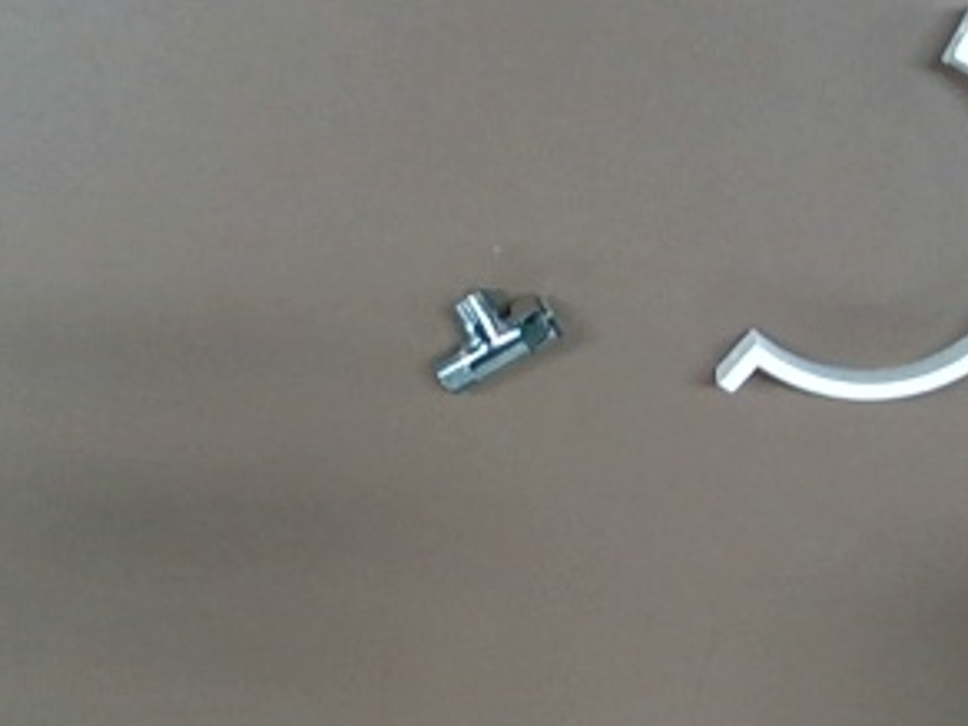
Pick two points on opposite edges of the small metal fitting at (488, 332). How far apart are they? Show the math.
Actual size ≈ 3.6 cm
Opposite edges: (468, 295), (506, 365)
Apparent size = √((506 − 468)² + (365 − 295)²) = 80 px
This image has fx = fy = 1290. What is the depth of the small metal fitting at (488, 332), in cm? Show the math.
Distance = focal length × actual size / apparent size = 1290 × 3.6 / 80 = 58.0 cm
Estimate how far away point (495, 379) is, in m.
0.593
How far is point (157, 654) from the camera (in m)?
0.635
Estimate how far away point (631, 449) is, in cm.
59.0
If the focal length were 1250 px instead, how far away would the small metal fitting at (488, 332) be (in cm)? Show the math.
Distance = focal length × actual size / apparent size = 1250 × 3.6 / 80 = 56.2 cm
